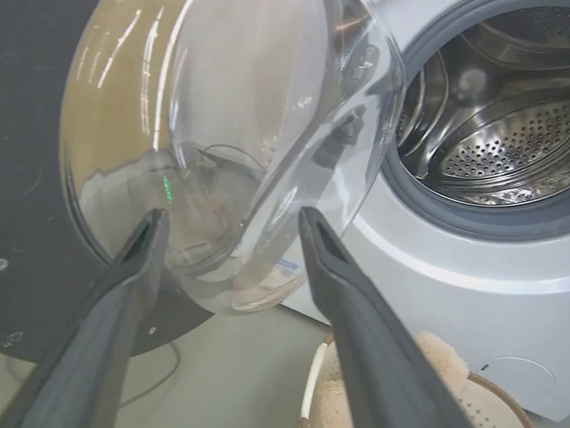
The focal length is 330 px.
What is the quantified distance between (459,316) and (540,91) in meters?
0.477

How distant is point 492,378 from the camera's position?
626 mm

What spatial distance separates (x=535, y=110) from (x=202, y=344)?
0.823 meters

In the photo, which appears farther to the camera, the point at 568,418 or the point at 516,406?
the point at 568,418

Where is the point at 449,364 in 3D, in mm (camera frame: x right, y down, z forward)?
(228, 211, 495)

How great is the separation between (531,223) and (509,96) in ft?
1.181

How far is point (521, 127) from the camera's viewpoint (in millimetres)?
731

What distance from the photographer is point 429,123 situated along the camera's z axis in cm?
81.4

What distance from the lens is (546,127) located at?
0.706 m

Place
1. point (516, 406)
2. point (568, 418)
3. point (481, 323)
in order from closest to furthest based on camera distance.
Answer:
point (516, 406)
point (481, 323)
point (568, 418)

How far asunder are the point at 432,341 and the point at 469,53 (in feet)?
1.910

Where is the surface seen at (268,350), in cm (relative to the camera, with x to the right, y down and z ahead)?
(-3.5, 27.1, 66.1)

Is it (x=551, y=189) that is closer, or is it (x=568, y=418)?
(x=551, y=189)

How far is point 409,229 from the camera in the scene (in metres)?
0.555

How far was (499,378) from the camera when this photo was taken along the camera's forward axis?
62.0 cm

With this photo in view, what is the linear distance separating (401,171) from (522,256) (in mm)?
215

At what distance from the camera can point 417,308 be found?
1.977 ft

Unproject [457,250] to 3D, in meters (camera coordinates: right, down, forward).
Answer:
(0.265, 0.057, 0.548)

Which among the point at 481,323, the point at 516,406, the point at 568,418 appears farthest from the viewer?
the point at 568,418

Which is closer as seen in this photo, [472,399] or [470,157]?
[472,399]

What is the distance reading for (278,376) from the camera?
619mm

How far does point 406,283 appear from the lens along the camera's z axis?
0.586m

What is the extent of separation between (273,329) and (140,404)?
0.288 meters
